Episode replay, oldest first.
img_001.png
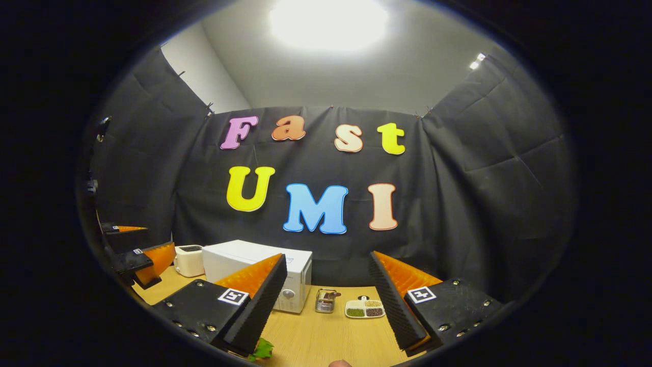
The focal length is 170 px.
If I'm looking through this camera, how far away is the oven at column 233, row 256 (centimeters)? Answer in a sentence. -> Its depth is about 49.6 centimeters.
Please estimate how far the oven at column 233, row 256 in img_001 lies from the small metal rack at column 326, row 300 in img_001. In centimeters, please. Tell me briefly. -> 39.9 centimeters
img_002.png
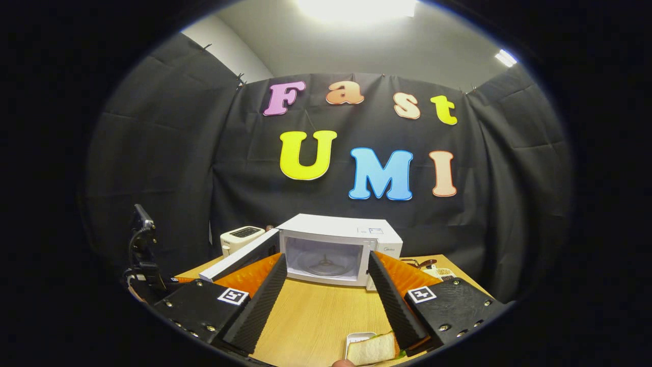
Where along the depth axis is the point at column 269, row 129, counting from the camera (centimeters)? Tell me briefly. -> 90.8 centimeters.
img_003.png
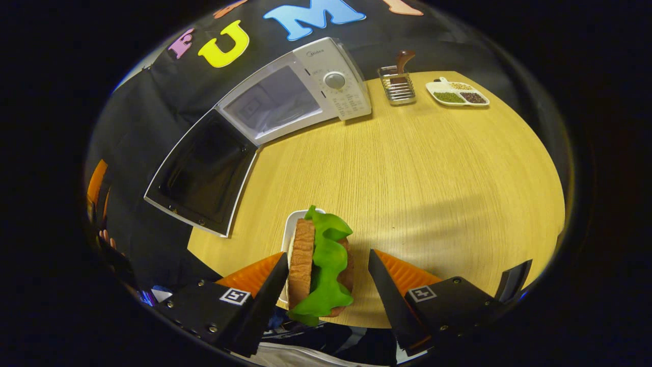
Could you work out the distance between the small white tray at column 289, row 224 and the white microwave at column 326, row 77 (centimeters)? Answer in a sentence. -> It comes to 33.3 centimeters.
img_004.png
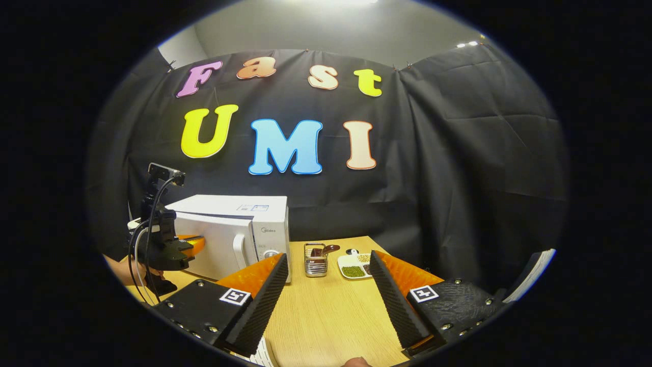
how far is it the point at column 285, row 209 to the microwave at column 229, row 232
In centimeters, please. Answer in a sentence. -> I'd say 18.5 centimeters.
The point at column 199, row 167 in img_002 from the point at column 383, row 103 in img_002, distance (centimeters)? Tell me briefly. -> About 127.2 centimeters.
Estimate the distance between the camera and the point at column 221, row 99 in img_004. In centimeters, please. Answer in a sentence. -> I'd say 61.2 centimeters.
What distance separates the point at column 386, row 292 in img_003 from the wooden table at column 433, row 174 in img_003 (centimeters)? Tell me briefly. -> Around 21.0 centimeters.
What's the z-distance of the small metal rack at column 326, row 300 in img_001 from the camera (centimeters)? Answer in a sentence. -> The camera is 46.7 centimeters from the small metal rack at column 326, row 300 in img_001.
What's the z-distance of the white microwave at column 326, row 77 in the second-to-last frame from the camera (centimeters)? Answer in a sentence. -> It's about 26.4 centimeters away.
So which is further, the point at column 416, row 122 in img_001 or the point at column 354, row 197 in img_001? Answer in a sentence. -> That's the point at column 416, row 122 in img_001.
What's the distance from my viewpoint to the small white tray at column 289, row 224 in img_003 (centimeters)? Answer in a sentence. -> It's about 26.0 centimeters away.
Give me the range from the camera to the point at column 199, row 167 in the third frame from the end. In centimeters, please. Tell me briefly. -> Somewhere near 83.2 centimeters.
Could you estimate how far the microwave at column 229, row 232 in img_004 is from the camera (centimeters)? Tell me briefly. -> Roughly 33.6 centimeters.
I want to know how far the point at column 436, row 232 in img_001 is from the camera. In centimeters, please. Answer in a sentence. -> It's 73.5 centimeters away.
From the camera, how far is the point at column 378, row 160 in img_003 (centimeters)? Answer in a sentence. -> The point at column 378, row 160 in img_003 sits about 28.0 centimeters away.
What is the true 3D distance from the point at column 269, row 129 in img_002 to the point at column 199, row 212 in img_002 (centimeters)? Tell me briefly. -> Close to 76.8 centimeters.
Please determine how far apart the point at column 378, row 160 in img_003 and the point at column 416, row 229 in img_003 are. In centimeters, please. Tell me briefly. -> Somewhere around 15.1 centimeters.
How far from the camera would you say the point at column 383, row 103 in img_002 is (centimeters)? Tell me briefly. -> Depth: 84.7 centimeters.
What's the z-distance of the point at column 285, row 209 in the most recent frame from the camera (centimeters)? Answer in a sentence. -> It's 47.2 centimeters away.
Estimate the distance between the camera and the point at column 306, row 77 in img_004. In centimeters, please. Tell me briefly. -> Somewhere near 73.0 centimeters.
